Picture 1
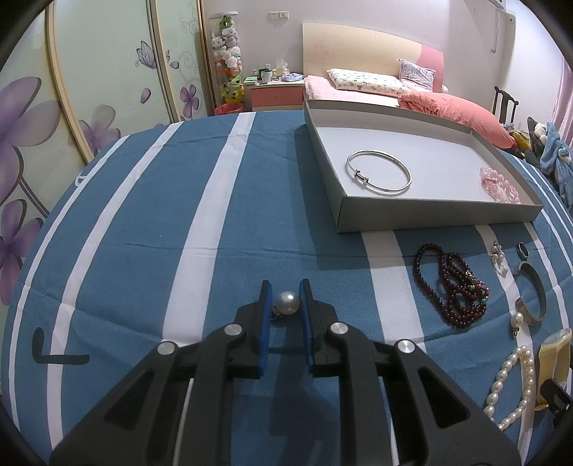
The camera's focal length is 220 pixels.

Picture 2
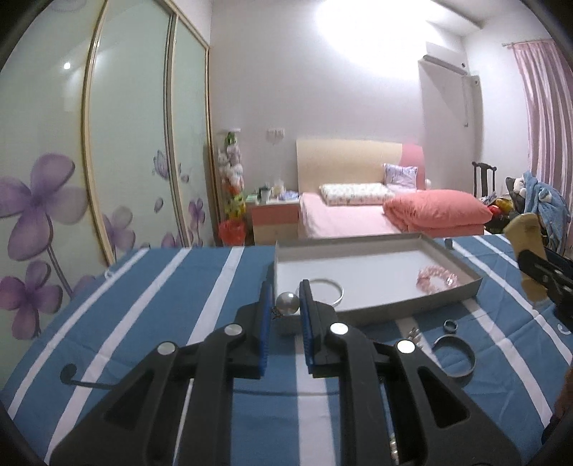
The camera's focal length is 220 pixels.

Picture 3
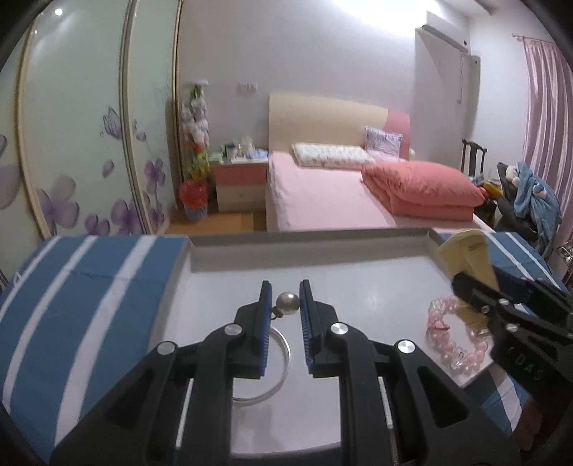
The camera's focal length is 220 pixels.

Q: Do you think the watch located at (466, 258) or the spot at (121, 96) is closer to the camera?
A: the watch located at (466, 258)
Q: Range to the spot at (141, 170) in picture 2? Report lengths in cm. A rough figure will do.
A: 100 cm
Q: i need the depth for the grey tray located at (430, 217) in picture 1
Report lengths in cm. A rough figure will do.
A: 14 cm
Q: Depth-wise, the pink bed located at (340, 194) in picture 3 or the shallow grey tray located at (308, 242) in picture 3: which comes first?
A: the shallow grey tray
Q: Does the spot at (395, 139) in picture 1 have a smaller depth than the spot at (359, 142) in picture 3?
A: yes
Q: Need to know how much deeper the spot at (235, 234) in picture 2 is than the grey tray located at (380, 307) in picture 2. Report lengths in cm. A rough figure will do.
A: 170 cm
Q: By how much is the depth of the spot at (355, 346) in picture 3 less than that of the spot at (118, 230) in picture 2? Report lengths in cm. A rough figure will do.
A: 75 cm
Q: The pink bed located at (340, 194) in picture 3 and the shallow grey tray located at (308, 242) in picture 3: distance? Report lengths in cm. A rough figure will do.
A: 103 cm
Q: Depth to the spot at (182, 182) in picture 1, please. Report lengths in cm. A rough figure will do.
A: 20 cm
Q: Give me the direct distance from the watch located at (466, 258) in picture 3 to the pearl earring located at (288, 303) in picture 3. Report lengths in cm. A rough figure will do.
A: 12 cm
